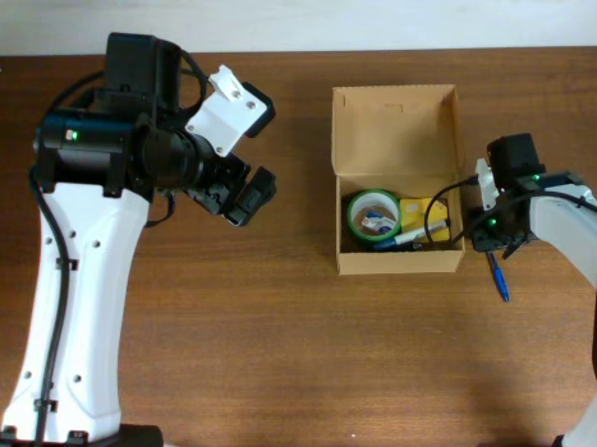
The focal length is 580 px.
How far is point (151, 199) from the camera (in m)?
0.47
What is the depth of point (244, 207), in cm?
61.0
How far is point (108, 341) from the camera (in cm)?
42.3
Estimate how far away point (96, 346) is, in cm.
40.7
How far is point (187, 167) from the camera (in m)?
0.55
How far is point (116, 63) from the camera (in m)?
0.48
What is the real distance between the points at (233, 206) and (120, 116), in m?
0.19
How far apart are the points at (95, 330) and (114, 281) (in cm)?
3.9
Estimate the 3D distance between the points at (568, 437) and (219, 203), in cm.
47.4
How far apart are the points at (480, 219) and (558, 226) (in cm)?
23.7
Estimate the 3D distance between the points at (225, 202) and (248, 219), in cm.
3.2
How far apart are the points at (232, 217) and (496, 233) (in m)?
0.39
